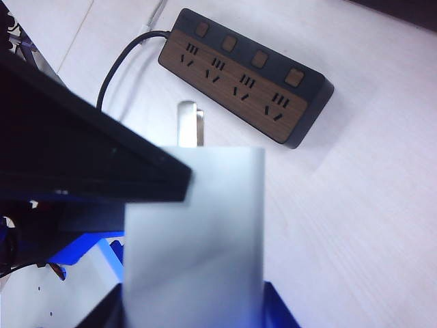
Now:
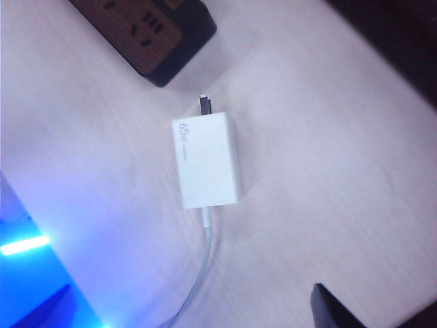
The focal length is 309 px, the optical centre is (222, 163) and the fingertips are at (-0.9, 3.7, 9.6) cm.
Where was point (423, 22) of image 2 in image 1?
out of view
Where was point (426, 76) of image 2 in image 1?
out of view
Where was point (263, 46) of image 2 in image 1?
[383, 91]
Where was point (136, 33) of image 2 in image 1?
[269, 111]
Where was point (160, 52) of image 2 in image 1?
[291, 121]
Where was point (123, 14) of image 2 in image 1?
[256, 100]
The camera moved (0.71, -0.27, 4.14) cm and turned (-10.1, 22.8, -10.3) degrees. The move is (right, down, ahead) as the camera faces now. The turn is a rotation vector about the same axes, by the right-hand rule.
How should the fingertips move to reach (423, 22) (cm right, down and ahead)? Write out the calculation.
Same point in image 1: out of view, so can't triangulate
Depth by eye ≈ 19.5 cm
Right of the camera = (x - centre x) * depth / focal length = (423 - 222) * 19.5 / 309 = 12.7 cm
Down from the camera = (y - centre y) * depth / focal length = (22 - 163) * 19.5 / 309 = -8.9 cm
Offset = (right, down, depth) - fingertips = (12.7, -8.9, 19.5) - (-0.9, 3.7, 9.6) = (13.6, -12.6, 9.9) cm
Between the fingers? no
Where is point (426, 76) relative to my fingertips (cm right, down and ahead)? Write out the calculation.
Same point in image 1: out of view, so can't triangulate
Depth by eye ≈ 21.5 cm
Right of the camera = (x - centre x) * depth / focal length = (426 - 222) * 21.5 / 309 = 14.2 cm
Down from the camera = (y - centre y) * depth / focal length = (76 - 163) * 21.5 / 309 = -6.1 cm
Offset = (right, down, depth) - fingertips = (14.2, -6.1, 21.5) - (-0.9, 3.7, 9.6) = (15.1, -9.8, 11.9) cm
Between the fingers? no
